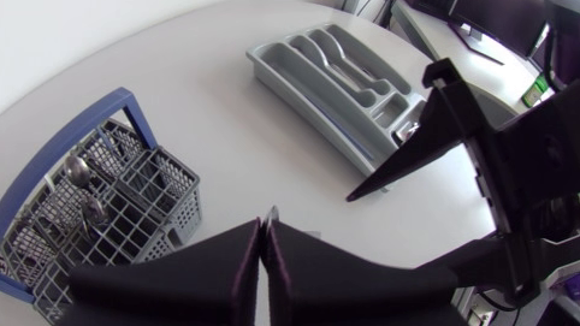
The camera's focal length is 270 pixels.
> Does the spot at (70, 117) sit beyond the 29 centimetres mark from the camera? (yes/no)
yes
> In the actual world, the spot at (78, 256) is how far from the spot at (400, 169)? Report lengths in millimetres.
272
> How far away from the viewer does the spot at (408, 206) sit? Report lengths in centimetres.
44.5
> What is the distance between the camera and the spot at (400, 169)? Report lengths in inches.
5.4
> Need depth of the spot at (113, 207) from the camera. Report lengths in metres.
0.219
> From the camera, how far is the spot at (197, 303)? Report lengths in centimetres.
3.7
